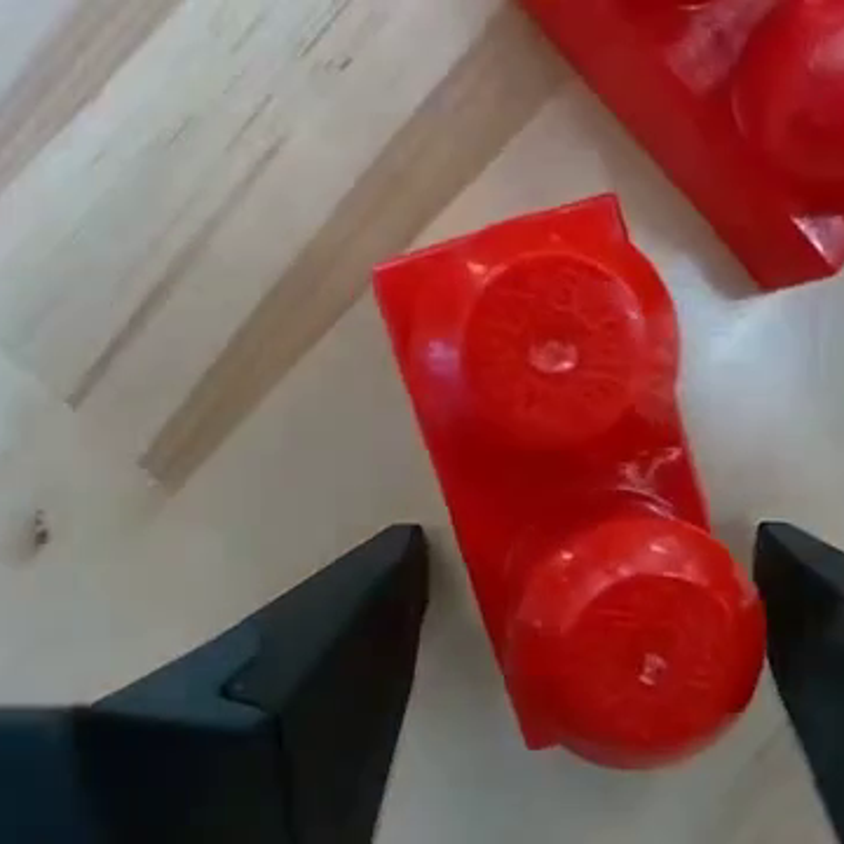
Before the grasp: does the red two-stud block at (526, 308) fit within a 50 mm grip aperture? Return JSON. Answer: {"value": true}
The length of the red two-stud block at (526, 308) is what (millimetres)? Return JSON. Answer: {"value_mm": 53}
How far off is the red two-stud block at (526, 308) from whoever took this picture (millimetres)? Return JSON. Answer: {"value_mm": 66}
